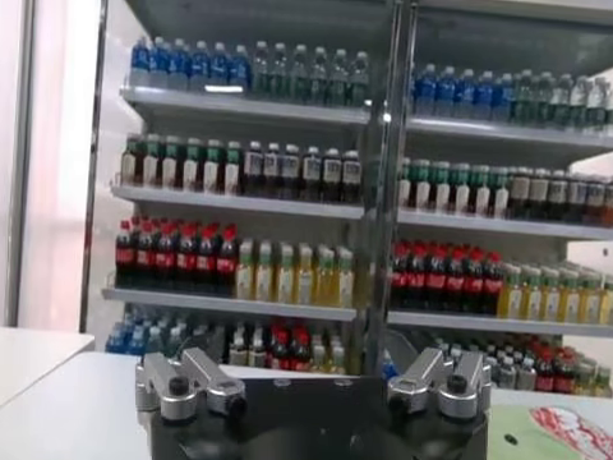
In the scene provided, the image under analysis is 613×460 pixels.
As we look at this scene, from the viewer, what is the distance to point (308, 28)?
161.7cm

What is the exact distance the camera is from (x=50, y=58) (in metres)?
2.058

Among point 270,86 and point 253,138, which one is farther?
point 253,138

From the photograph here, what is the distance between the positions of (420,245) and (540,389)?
66.6 centimetres

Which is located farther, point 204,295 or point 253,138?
point 253,138

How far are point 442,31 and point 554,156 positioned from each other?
0.748 metres

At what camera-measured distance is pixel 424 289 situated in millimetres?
1561

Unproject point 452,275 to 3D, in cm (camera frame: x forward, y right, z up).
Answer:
(156.4, 52.8, -16.5)

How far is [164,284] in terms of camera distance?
1.474m

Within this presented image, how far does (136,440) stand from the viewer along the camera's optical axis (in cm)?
43.2

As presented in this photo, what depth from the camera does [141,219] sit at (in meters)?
1.512

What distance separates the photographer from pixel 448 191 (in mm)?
1585

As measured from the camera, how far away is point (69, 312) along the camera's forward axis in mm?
2137

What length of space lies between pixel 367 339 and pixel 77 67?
1957 millimetres

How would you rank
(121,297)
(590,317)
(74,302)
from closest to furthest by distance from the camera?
(121,297)
(590,317)
(74,302)

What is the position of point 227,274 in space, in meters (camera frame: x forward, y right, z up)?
(1.492, -0.283, -0.158)

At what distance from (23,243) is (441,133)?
2.066 metres

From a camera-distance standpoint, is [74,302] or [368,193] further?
[74,302]

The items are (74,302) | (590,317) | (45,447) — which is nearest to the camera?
(45,447)

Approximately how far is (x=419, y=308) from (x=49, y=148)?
1.941m

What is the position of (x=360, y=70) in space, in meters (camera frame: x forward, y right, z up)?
(1.579, 0.197, 0.585)

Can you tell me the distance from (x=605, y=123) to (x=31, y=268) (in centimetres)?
268.3

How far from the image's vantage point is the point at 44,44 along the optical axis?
6.700 feet
